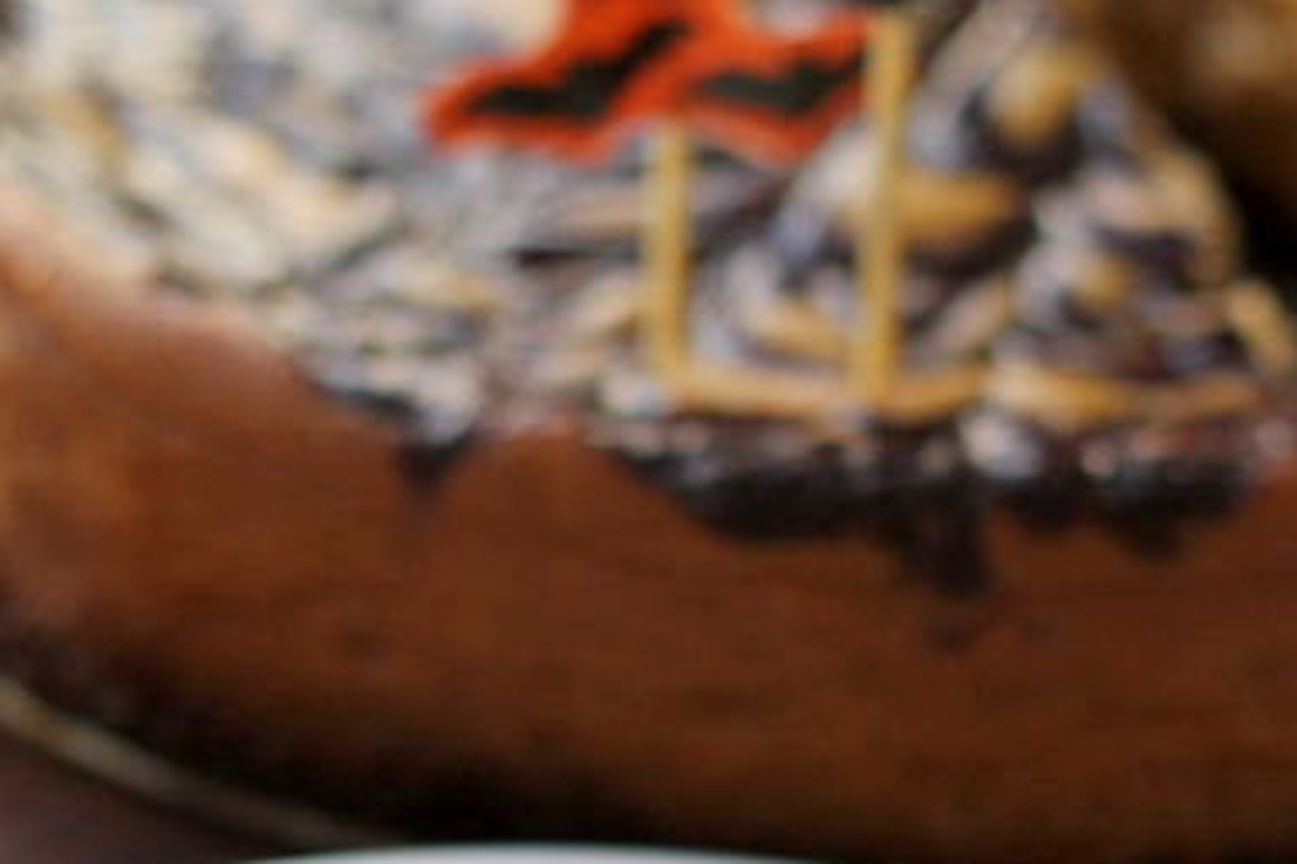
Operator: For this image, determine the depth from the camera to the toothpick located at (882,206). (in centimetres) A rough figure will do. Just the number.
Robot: 52
